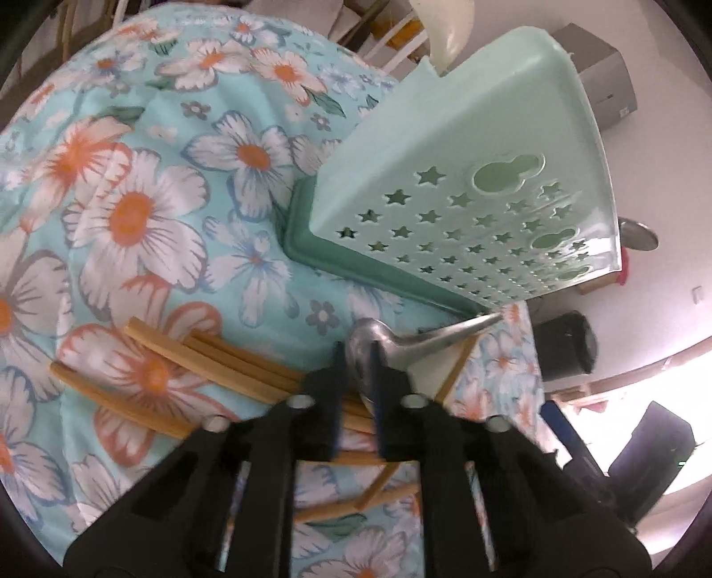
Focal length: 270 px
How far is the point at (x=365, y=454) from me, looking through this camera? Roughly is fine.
Roughly 0.11 m.
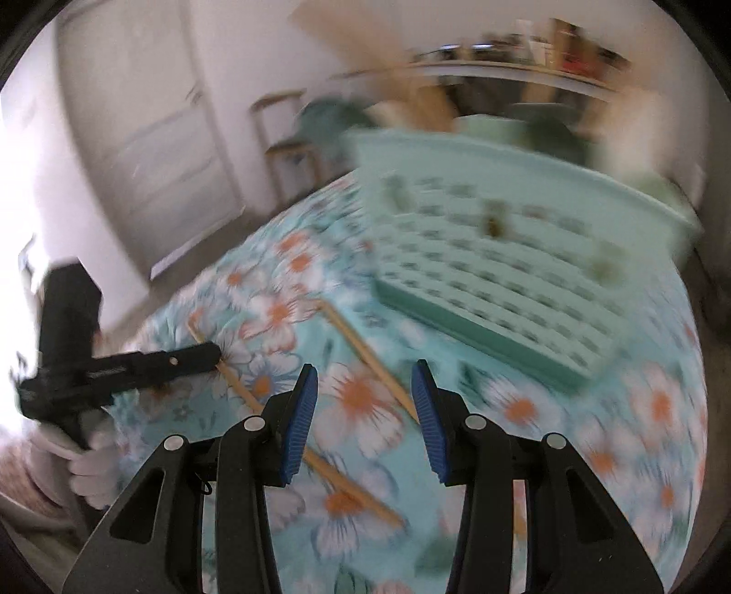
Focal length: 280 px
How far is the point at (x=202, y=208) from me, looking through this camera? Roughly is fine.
Roughly 1.52 m.
